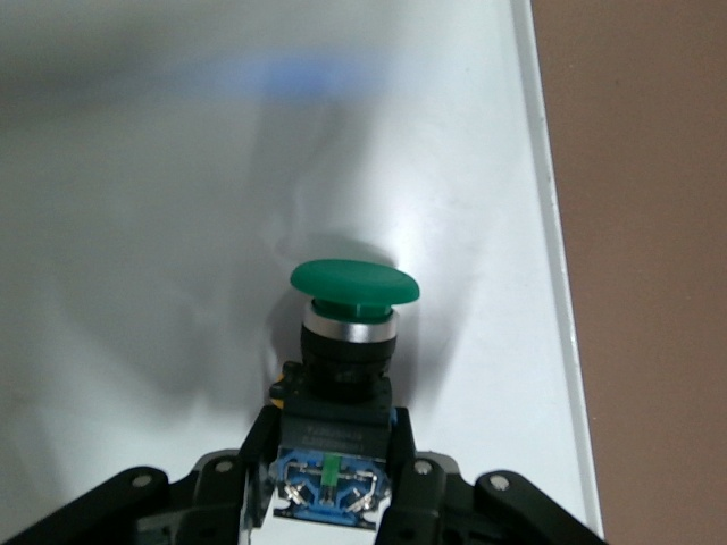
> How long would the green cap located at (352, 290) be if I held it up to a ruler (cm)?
3.6 centimetres.
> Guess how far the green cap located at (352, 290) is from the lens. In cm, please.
12.2 centimetres.
